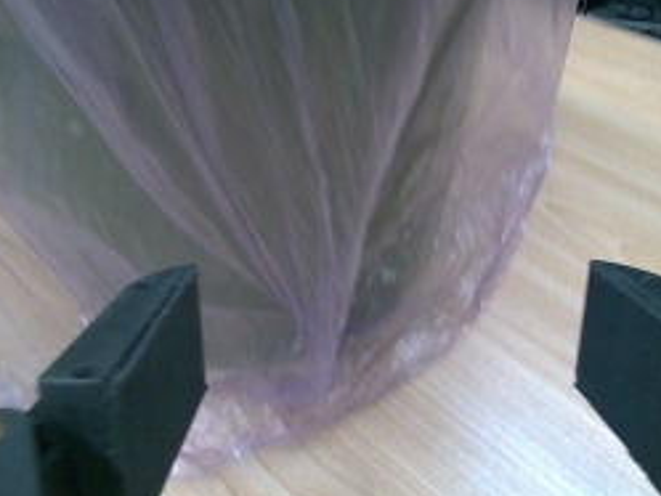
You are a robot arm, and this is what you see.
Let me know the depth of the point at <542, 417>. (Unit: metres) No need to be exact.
0.20 metres
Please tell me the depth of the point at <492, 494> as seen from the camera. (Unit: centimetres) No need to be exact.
18 centimetres
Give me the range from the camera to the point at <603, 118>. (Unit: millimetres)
316 millimetres
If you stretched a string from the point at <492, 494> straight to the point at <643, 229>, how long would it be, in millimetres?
146 millimetres
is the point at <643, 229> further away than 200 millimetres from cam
yes
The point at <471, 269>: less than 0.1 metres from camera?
no
